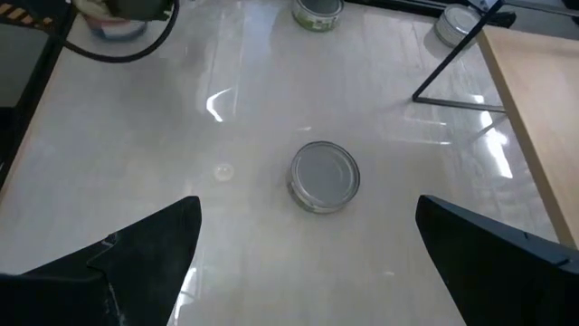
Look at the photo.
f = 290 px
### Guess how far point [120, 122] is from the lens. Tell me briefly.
The depth is 365 millimeters.

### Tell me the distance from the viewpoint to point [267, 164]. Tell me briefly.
That's 378 millimeters.

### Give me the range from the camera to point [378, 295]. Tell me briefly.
Estimated at 335 millimeters.

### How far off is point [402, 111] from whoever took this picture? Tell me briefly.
Somewhere near 460 millimeters.

